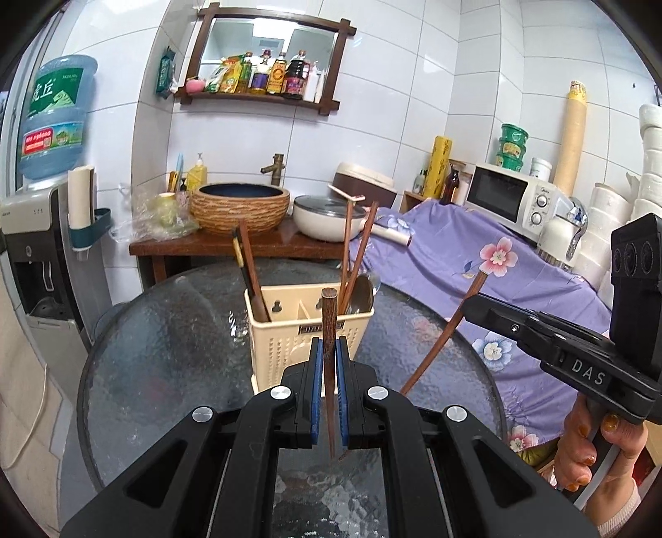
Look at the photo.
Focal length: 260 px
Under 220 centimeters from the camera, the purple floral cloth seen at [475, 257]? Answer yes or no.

Yes.

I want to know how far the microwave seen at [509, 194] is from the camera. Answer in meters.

0.839

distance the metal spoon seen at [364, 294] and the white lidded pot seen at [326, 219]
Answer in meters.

0.603

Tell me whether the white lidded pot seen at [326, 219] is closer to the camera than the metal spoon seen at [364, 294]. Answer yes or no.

No.

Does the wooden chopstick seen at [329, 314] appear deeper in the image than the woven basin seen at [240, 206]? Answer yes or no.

No.

